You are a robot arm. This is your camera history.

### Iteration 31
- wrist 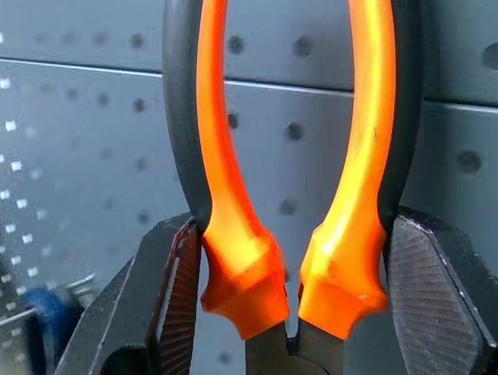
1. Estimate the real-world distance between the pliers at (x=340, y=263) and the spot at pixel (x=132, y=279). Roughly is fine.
40 millimeters
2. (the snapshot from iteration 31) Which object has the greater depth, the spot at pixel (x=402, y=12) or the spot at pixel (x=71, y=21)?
the spot at pixel (x=71, y=21)
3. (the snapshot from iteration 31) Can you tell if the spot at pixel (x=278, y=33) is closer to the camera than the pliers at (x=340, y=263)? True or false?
false

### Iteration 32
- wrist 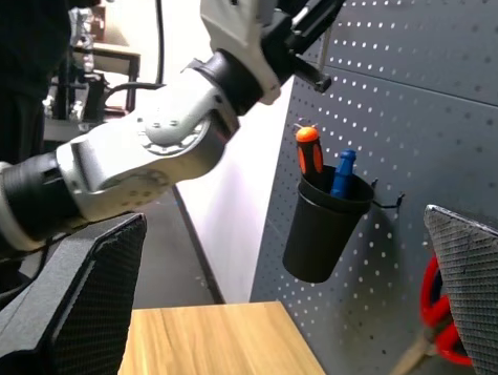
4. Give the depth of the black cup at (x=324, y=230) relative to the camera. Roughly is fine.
434 millimeters
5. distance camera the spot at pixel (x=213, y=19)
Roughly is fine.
269 millimeters
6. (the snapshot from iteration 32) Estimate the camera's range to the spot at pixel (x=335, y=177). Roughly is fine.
465 millimeters
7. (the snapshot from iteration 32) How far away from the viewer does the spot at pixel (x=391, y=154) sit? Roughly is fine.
458 millimeters
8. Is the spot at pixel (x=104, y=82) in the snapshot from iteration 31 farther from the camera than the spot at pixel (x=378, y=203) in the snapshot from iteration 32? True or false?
false
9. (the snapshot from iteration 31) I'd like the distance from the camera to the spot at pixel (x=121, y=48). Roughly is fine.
163 millimeters
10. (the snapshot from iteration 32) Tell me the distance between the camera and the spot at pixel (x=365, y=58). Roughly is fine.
504 millimeters
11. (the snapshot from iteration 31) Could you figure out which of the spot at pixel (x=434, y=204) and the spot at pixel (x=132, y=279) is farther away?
the spot at pixel (x=434, y=204)
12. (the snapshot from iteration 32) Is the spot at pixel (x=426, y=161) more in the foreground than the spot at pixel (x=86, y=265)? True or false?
false
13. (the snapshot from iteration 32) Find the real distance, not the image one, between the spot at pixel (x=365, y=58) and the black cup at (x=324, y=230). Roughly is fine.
223 millimeters
